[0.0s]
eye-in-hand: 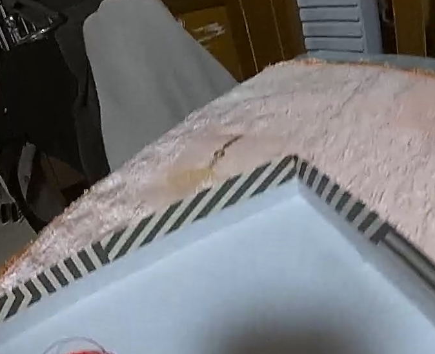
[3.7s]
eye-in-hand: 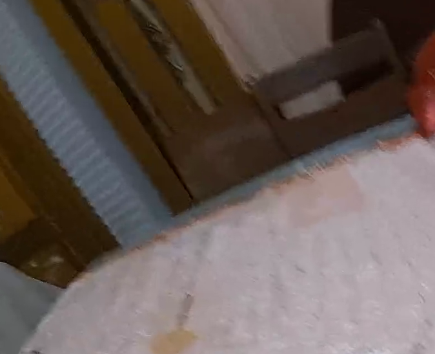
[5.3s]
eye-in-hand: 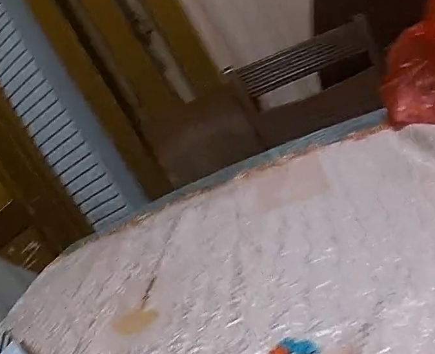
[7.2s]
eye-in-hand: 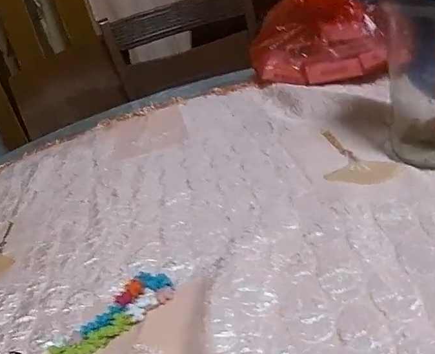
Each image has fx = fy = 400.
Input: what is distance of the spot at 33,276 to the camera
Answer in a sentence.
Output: Relative to the camera, the spot at 33,276 sits at a depth of 33.2 centimeters.
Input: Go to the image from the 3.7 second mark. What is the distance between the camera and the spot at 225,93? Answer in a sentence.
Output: The photo places the spot at 225,93 at a depth of 118.2 centimeters.
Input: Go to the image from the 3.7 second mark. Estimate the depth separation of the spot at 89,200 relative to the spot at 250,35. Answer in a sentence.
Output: The camera's distance to the spot at 89,200 is greater than its distance to the spot at 250,35 by 22.4 centimeters.
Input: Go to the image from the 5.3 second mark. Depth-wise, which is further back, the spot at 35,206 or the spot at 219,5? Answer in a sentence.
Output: From the camera's viewpoint, the farther of the spot at 35,206 and the spot at 219,5 is the spot at 35,206.
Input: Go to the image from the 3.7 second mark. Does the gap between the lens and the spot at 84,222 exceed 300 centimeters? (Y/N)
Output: N
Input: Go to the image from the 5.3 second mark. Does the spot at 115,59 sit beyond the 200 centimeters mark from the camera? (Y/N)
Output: N
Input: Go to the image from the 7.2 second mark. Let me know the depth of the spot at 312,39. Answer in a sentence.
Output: The range from the camera to the spot at 312,39 is 52.0 centimeters.
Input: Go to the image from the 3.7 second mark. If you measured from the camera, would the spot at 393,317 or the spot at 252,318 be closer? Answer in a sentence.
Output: Between the spot at 393,317 and the spot at 252,318, the one that comes first in depth is the spot at 393,317.
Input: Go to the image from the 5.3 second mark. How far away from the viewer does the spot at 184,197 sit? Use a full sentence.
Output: The distance from the camera to the spot at 184,197 comes out to 73.5 centimeters.
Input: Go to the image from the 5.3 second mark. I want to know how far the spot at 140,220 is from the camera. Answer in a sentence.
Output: The camera sees the spot at 140,220 at a depth of 76.4 centimeters.
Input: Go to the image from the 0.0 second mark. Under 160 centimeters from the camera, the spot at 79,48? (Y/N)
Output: Y
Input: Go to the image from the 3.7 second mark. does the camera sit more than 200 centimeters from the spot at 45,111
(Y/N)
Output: N
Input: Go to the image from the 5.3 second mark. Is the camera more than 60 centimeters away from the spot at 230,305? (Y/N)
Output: N
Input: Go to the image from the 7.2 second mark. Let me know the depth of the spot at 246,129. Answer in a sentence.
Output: The distance between the lens and the spot at 246,129 is 46.6 centimeters.
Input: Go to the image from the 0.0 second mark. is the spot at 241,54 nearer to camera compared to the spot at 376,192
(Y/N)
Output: N
